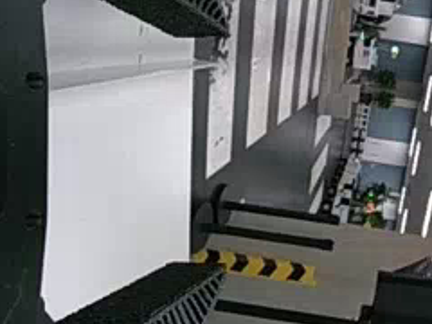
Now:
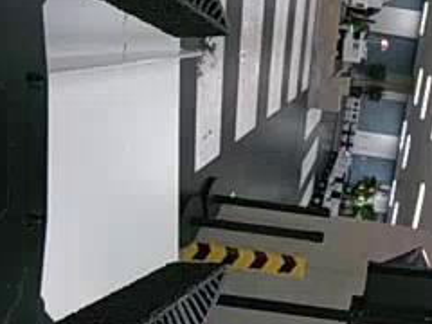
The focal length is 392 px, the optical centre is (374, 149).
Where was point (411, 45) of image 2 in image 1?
[421, 53]
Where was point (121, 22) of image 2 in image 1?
[137, 34]
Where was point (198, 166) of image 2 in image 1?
[209, 173]
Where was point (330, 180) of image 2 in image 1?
[339, 187]
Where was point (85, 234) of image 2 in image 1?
[97, 246]
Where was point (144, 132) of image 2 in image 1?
[157, 142]
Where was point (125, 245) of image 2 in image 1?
[136, 256]
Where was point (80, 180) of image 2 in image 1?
[92, 192]
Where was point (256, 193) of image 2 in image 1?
[266, 200]
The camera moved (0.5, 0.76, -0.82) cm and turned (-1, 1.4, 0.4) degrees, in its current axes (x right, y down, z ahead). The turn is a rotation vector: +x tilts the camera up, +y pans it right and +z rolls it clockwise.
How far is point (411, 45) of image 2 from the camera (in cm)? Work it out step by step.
Match in image 1: (421, 53)
Lens distortion: small
With the camera's turn undone = (421, 53) rotated by (1, -1.4, -0.4) degrees = (411, 46)
Disparity in y = 46 - 45 = 1 px, too small to triangulate
Depth ~ 1430.6 cm
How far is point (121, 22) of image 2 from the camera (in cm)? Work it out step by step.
Match in image 1: (137, 34)
Lens distortion: small
With the camera's turn undone = (137, 34) rotated by (1, -1.4, -0.4) degrees = (122, 26)
Disparity in y = 26 - 22 = 4 px, too small to triangulate
Depth ~ 47.5 cm
